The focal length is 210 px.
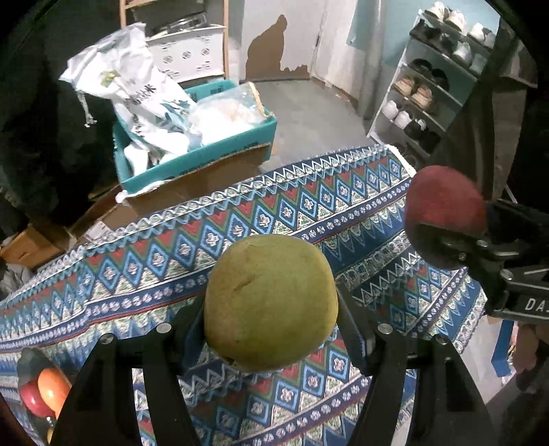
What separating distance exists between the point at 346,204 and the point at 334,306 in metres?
0.253

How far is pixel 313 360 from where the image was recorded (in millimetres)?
206

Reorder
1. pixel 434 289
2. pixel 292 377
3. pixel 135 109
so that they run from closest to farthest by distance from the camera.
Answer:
pixel 292 377, pixel 434 289, pixel 135 109

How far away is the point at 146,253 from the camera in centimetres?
22.2

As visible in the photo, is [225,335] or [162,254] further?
[162,254]

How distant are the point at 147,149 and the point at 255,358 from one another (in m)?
0.461

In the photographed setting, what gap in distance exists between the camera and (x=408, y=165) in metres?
0.354

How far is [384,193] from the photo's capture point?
1.092ft

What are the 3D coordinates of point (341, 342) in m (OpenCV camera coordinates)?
(0.083, 0.134, 0.218)

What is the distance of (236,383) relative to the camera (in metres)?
0.180

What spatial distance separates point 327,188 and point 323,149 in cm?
72.2

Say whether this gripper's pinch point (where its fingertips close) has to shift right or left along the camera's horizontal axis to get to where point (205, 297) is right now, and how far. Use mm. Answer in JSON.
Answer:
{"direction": "left", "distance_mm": 30}

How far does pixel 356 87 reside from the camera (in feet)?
3.939

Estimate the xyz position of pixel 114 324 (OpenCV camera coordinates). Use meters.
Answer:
(-0.179, 0.104, 0.169)

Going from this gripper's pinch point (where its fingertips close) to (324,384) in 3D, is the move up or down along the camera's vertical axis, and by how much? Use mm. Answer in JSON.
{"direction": "down", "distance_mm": 140}

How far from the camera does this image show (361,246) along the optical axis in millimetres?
287

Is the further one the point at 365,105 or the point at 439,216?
the point at 365,105

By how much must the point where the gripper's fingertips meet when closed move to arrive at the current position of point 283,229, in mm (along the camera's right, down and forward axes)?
(14, -38, 145)

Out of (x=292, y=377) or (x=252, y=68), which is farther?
(x=252, y=68)

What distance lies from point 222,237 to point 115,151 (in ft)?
1.036

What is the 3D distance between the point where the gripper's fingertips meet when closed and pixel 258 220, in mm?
147

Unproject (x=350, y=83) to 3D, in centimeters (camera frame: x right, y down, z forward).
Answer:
(57.9, -110.8, 121.9)

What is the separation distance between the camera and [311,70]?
135.5 centimetres

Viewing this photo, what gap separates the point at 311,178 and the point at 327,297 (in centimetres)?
25.0

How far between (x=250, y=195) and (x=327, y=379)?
248 mm

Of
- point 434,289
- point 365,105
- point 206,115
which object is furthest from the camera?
point 365,105

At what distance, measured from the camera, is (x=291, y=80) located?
4.497ft
